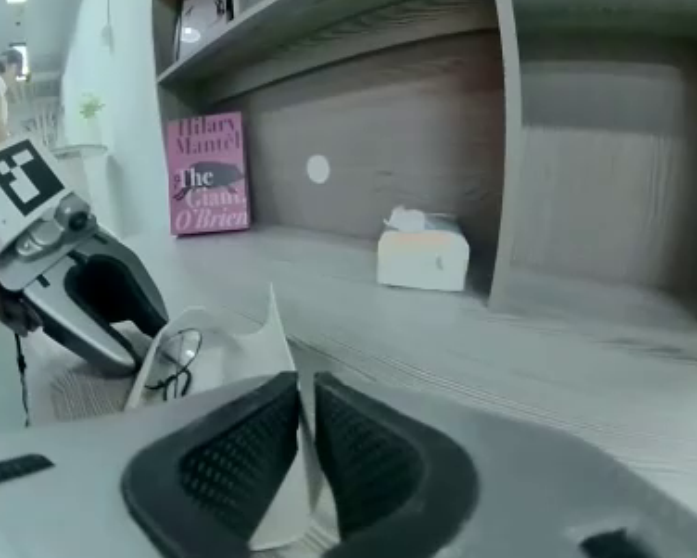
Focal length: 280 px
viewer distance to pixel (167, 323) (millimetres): 209
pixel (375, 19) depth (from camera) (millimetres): 277
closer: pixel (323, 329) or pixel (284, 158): pixel (323, 329)
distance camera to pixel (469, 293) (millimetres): 282
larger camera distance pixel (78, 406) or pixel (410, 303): pixel (410, 303)
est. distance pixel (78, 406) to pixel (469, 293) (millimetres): 350
